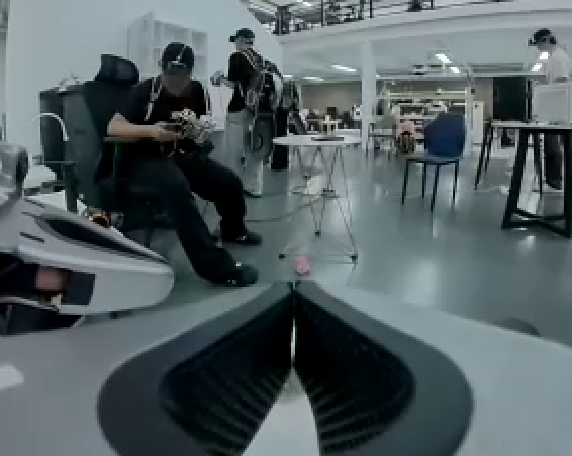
(1) Checking: how far is the spot at (x=298, y=190) from my camera right now?
[A] 3.00 meters [B] 1.91 meters
Solution: [A]
(2) What distance is the spot at (x=61, y=83) from the camera at?
[A] 1.01 meters [B] 1.70 meters
Solution: [B]
(3) What depth does the camera see the spot at (x=554, y=174) at?
[A] 1.50 meters [B] 2.42 meters [C] 0.93 meters
Solution: [B]
(4) how far away is the spot at (x=334, y=210) from the camera in this shot
[A] 2.40 meters [B] 4.28 meters
Solution: [A]
